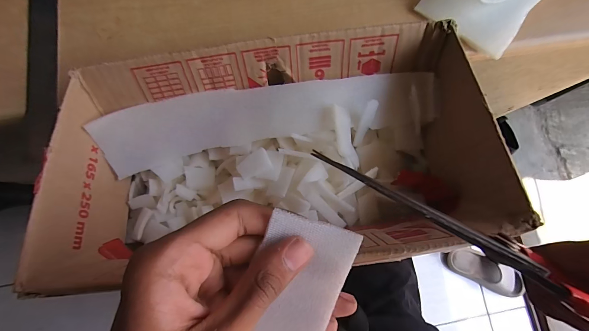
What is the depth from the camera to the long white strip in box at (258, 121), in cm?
25.2
